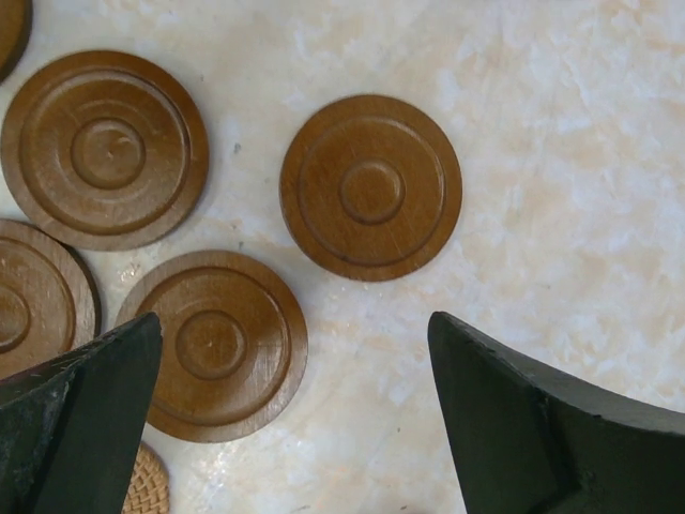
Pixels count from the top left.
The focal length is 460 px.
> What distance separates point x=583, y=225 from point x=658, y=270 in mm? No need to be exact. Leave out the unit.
64
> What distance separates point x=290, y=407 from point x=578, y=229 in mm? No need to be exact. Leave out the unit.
218
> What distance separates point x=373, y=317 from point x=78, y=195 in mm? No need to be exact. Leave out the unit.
183
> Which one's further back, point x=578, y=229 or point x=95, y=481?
point x=578, y=229
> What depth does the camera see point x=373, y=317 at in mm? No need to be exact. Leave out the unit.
287
